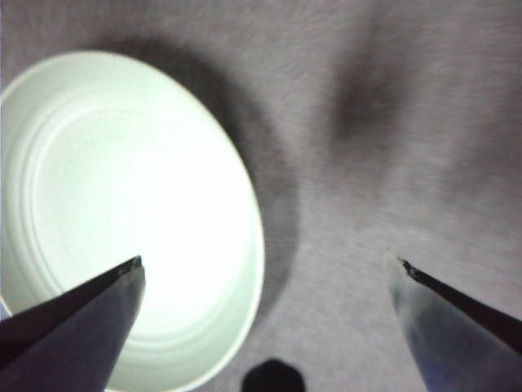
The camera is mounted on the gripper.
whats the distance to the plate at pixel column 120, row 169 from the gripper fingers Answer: 13.0 cm.
